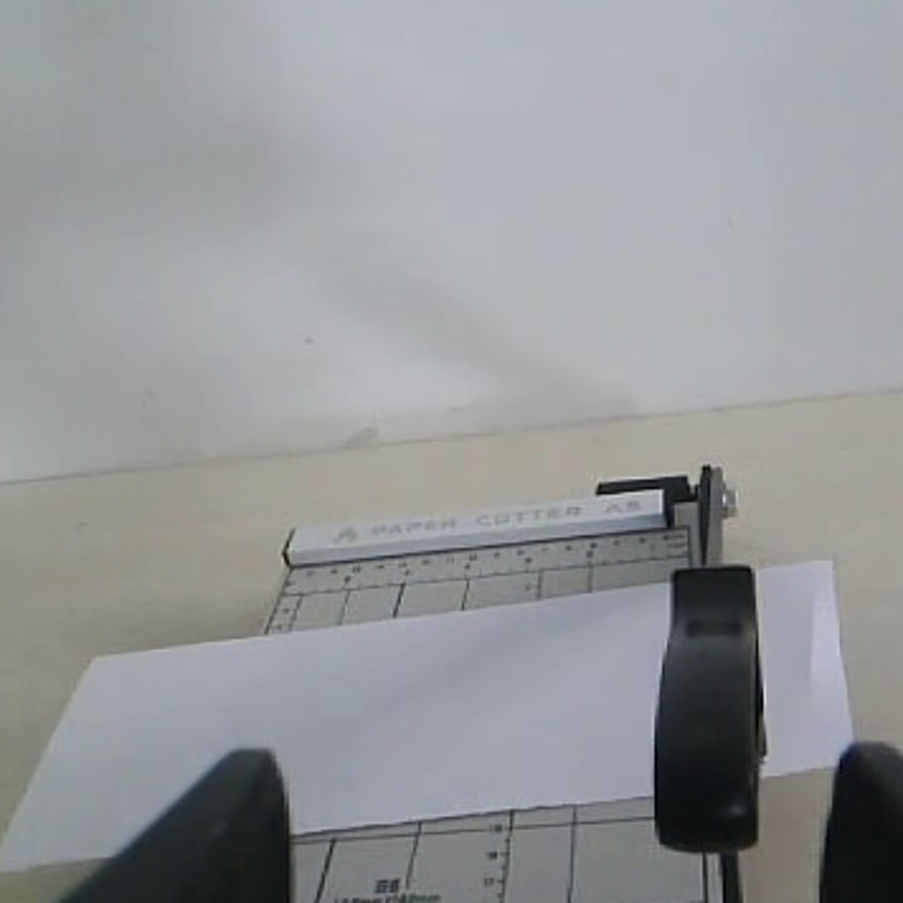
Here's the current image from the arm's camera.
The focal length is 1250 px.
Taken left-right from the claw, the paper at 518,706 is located 1.2 centimeters to the left.
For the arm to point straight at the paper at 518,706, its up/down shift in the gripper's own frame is 14.9 centimeters down.
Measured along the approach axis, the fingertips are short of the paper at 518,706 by 28.2 centimeters.
